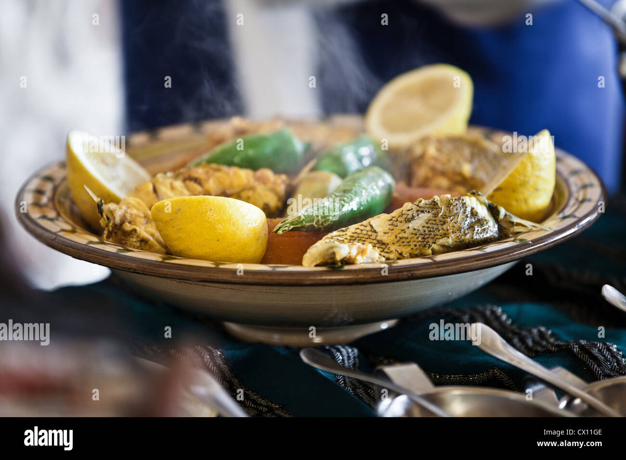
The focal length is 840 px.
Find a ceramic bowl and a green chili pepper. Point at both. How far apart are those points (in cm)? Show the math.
Ceramic bowl: at (296, 287), depth ≈ 48.0 cm
Green chili pepper: at (260, 153), depth ≈ 64.8 cm
Offset in the image plane ≈ 9.7 cm
Depth offset = 64.8 − 48.0 = 16.8 cm
Straight-line distance = √(offset in the image plane² + depth offset²) = √(9.7² + 16.8²) = 19.4 cm
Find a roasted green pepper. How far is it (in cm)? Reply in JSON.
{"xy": [344, 203], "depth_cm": 55.2}
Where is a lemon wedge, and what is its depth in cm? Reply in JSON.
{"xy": [212, 228], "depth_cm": 51.1}
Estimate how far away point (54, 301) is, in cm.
64.5
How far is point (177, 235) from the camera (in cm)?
51.6
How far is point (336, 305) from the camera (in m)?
0.505
